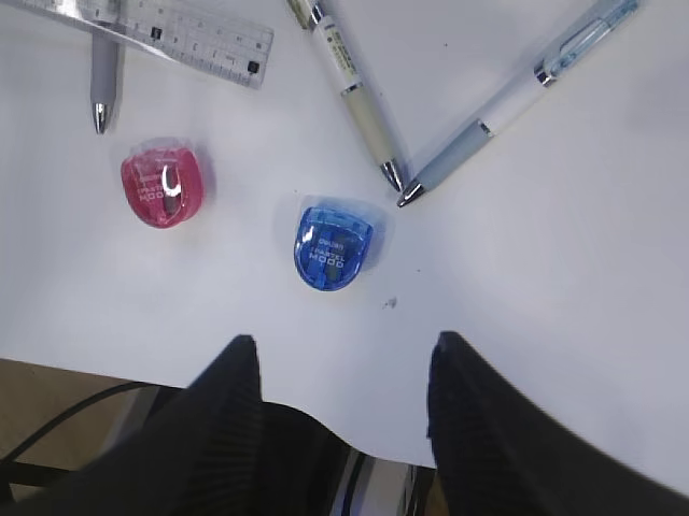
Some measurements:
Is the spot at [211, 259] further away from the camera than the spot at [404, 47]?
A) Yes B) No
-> A
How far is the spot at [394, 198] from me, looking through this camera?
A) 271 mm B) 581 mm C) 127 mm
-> A
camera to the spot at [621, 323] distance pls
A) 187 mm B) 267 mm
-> B
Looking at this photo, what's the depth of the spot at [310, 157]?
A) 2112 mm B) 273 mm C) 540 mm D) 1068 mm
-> B
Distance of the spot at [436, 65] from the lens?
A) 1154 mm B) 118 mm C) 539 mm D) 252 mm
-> D
